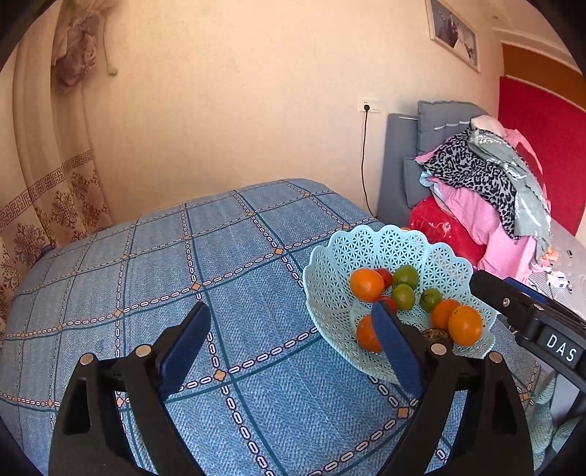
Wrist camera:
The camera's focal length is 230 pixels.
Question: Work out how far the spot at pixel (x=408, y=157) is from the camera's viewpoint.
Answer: The estimated depth of the spot at pixel (x=408, y=157) from the camera is 126.9 centimeters.

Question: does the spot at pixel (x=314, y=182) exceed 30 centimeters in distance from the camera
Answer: Yep.

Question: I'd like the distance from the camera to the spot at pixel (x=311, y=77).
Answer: The depth of the spot at pixel (x=311, y=77) is 94.0 centimeters.

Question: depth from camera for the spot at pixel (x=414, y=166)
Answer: From where the picture was taken, the spot at pixel (x=414, y=166) is about 120.2 centimeters away.

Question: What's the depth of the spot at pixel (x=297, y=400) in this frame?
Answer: Seen from the camera, the spot at pixel (x=297, y=400) lies at a depth of 16.6 centimeters.

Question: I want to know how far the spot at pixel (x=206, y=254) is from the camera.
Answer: The spot at pixel (x=206, y=254) appears at a camera distance of 32.9 centimeters.

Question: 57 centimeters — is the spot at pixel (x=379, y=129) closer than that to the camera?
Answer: Nope.

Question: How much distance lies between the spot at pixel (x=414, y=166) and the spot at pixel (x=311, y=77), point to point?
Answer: The spot at pixel (x=414, y=166) and the spot at pixel (x=311, y=77) are 81.1 centimeters apart.

